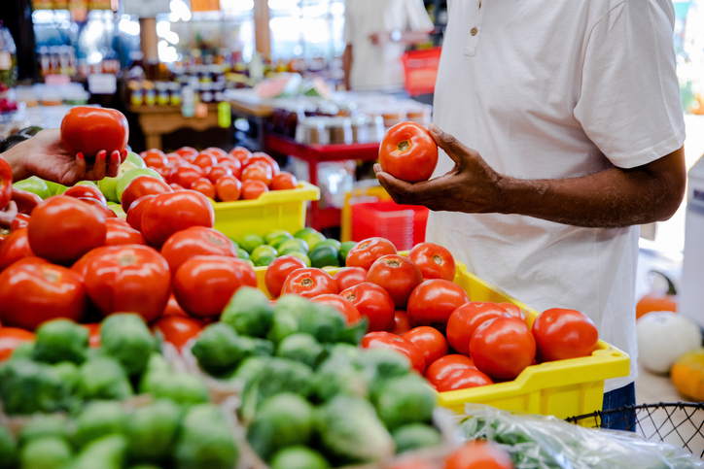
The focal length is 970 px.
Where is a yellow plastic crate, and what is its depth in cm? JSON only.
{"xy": [541, 378], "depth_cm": 110.1}
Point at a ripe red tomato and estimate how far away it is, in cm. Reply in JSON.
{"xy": [126, 280], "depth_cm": 92.2}
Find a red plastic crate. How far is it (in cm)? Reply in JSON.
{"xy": [390, 222], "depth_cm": 255.0}
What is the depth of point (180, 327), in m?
0.944
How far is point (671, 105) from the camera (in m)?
1.272
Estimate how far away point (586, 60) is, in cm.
128.5
